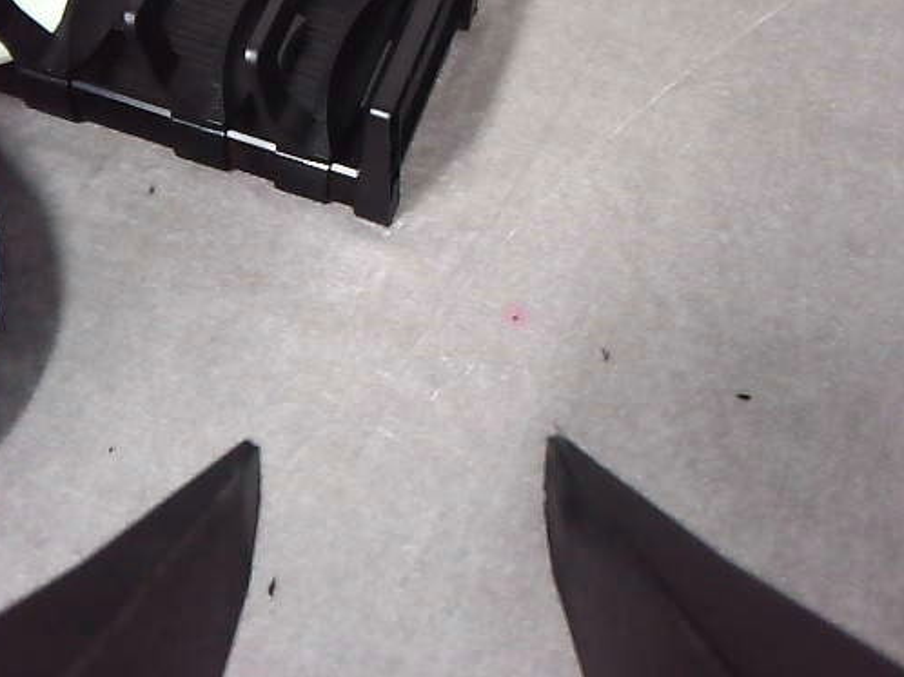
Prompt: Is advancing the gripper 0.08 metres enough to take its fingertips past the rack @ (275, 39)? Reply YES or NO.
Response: NO

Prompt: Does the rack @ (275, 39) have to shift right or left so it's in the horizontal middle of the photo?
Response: right

